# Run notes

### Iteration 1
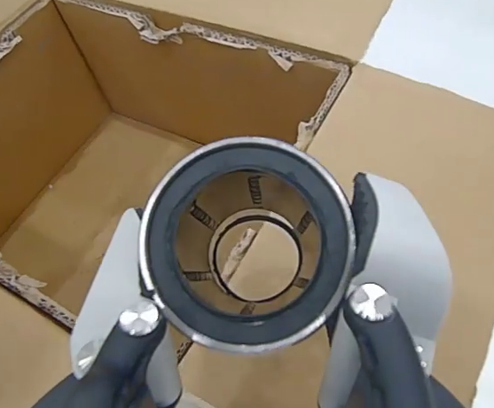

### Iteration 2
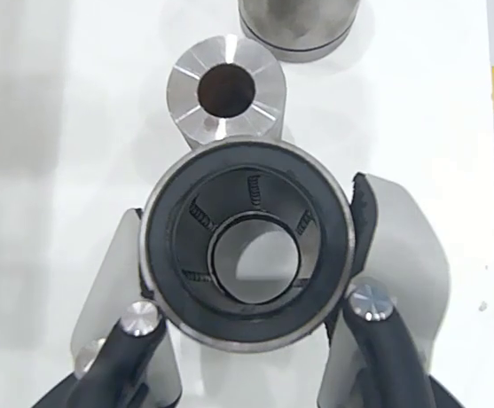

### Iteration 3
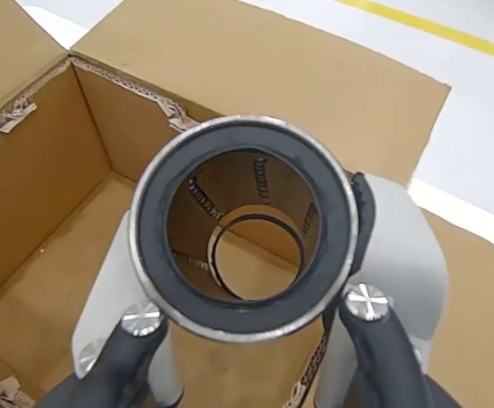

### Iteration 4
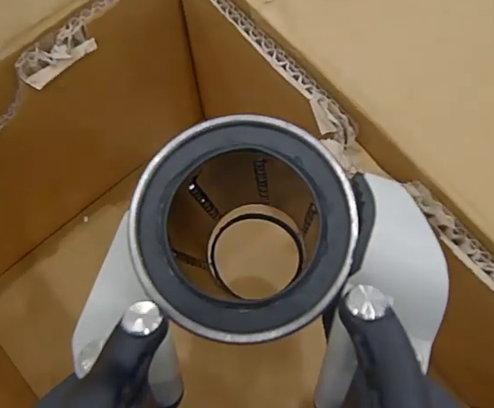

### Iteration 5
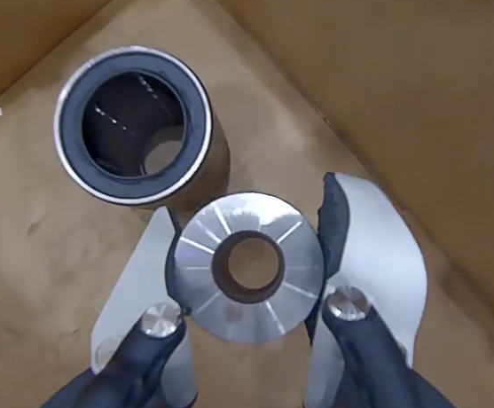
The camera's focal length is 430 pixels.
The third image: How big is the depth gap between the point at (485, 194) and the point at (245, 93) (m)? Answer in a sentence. Along the optical axis, the point at (485, 194) is offset behind the point at (245, 93) by 0.922m.
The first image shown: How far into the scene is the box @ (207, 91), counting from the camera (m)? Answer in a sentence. The depth of the box @ (207, 91) is 0.388m.
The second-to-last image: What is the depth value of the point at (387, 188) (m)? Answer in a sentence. The point at (387, 188) is at a depth of 0.102m.
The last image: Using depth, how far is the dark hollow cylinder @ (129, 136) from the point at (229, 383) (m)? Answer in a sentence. The dark hollow cylinder @ (129, 136) and the point at (229, 383) sit about 0.120m from each other.
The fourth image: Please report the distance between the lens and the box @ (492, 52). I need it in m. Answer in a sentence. Looking through the camera, the box @ (492, 52) is about 0.163m away.
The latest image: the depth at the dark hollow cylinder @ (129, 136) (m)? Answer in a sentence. Along the camera's viewing axis, the dark hollow cylinder @ (129, 136) is 0.168m out.
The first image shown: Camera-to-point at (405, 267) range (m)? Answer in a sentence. The point at (405, 267) is at a depth of 0.084m.
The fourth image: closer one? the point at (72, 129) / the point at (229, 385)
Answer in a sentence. Of the point at (229, 385) and the point at (72, 129), the one nearer the lens is the point at (72, 129).
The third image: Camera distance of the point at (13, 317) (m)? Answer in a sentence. The z-distance from the camera to the point at (13, 317) is 0.391m.
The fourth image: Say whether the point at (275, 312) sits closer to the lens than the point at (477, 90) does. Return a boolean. True
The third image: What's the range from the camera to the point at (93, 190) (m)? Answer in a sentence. Relative to the camera, the point at (93, 190) sits at a depth of 0.473m.
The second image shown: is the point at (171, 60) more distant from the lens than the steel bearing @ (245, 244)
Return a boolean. True
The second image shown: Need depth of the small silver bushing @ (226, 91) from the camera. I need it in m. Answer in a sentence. As far as I can tell, the small silver bushing @ (226, 91) is 0.136m from the camera.
